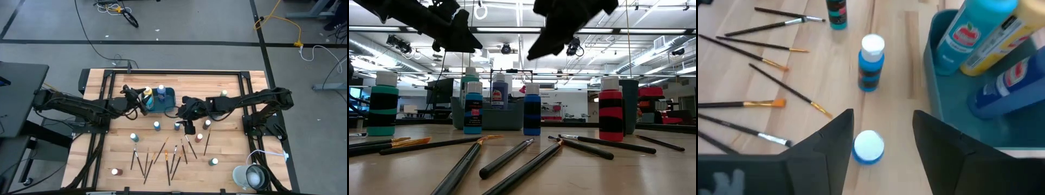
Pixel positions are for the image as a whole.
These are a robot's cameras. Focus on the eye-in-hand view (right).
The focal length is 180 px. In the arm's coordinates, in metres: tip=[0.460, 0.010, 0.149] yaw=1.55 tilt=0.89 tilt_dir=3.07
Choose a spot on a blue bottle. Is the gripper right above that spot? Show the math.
Blue bottle: at (870, 146)
Spot straight below the gripper: (878, 149)
Gap right in the picture ≈ -0.007 m
Gap up in the picture ≈ 0.003 m
Picture right, in the arm's axes = (cos(yaw), sin(yaw)) = (cos(1.55), sin(1.55)) = (0.021, 1.000)
Picture up, in the arm's axes = (-sin(yaw), cos(yaw)) = (-1.000, 0.021)
Move = gap right * picture right + gap up * picture up = -0.007 * (0.021, 1.000) + 0.003 * (-1.000, 0.021) = (-0.003, -0.007) m
Target = tip + move = (0.460, 0.010) + (-0.003, -0.007) = (0.457, 0.003) m
Distance to move = sqrt((-0.003)^2 + (-0.007)^2) = 0.008 m
Lined up (within 0.02 m)? 0.008 < 0.02, so yes
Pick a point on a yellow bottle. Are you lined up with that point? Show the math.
Yellow bottle: at (1001, 45)
Spot straight below the gripper: (878, 149)
Gap right in the picture ≈ 0.169 m
Gap up in the picture ≈ 0.141 m
Picture right, in the arm's axes = (cos(yaw), sin(yaw)) = (cos(1.55), sin(1.55)) = (0.021, 1.000)
Picture up, in the arm's axes = (-sin(yaw), cos(yaw)) = (-1.000, 0.021)
Move = gap right * picture right + gap up * picture up = 0.169 * (0.021, 1.000) + 0.141 * (-1.000, 0.021) = (-0.137, 0.172) m
Target = tip + move = (0.460, 0.010) + (-0.137, 0.172) = (0.323, 0.182) m
Distance to move = sqrt((-0.137)^2 + 0.172^2) = 0.220 m
Lined up (within 0.02 m)? 0.220 >= 0.02, so no
